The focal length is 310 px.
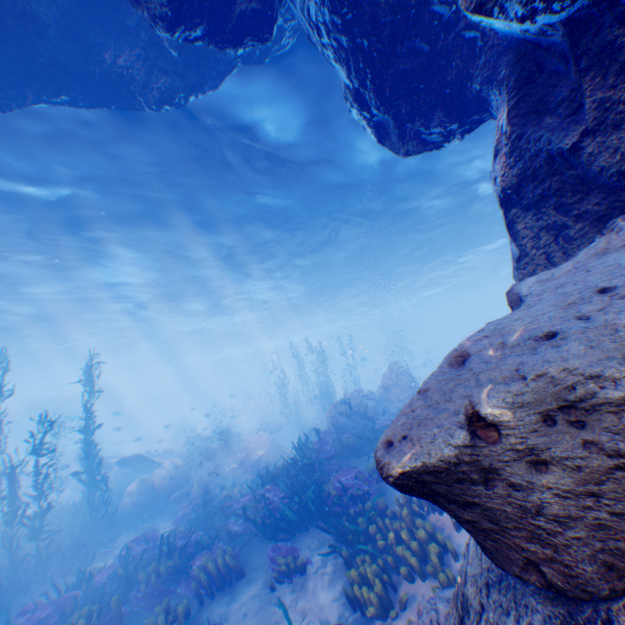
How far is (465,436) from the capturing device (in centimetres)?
224

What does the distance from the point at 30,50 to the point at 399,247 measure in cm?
2158

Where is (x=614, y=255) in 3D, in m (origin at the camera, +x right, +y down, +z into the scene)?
(2.48, -0.47, 2.56)

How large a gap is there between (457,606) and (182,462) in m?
18.3

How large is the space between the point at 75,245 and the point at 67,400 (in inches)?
1332

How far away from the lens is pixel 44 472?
11.0m

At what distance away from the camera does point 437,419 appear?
2459mm

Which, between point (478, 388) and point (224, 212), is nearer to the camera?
point (478, 388)

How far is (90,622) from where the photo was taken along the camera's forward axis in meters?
7.42

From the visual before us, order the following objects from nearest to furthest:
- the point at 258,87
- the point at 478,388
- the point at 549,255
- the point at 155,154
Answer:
the point at 478,388 → the point at 549,255 → the point at 258,87 → the point at 155,154

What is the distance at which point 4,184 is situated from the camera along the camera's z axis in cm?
1005

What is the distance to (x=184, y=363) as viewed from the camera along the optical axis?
65688 mm

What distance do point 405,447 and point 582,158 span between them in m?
3.27

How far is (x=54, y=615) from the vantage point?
7941 mm

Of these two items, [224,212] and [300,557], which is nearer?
[300,557]

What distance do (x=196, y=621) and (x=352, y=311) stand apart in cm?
4084

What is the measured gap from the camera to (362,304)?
42.8 m

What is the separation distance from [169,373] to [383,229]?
7465 centimetres

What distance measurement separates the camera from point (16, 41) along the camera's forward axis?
540 cm

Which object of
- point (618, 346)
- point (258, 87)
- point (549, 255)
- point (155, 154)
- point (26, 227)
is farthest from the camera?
point (26, 227)

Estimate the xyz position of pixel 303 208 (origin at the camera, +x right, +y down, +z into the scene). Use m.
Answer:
(-0.46, -5.10, 15.34)

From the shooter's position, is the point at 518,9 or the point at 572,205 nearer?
the point at 518,9

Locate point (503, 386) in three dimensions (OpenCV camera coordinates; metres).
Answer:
(1.39, 0.54, 2.27)
